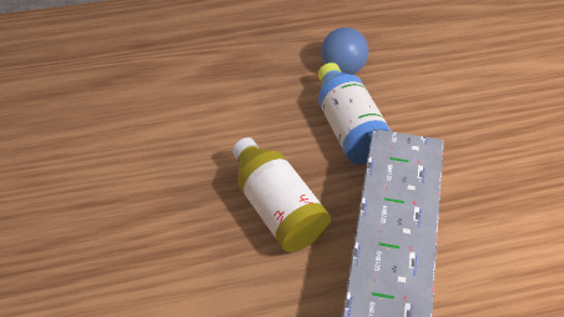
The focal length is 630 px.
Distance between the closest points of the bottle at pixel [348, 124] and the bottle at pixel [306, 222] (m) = 0.072
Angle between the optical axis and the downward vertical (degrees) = 39
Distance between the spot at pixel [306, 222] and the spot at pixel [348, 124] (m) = 0.154
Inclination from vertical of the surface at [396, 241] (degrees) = 90
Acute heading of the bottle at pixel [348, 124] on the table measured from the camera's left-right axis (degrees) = 71
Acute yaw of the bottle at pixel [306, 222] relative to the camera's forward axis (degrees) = 32
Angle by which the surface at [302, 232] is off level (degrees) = 90
